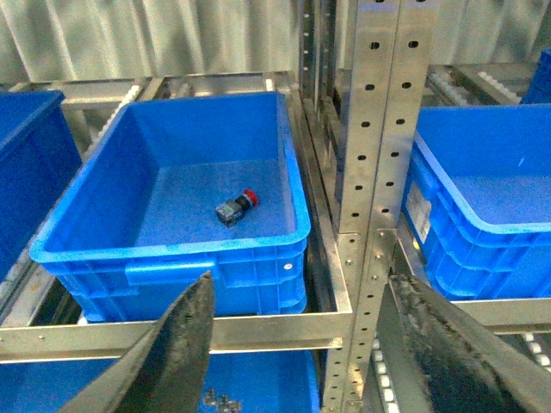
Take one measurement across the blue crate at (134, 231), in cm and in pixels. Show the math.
Real size ≈ 33.0 cm
Edges: (52, 213), (305, 201)
Apparent size = √((305 - 52)² + (213 - 201)²) = 253 px
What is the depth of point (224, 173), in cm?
78.0
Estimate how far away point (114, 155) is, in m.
0.624
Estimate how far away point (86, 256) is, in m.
0.388
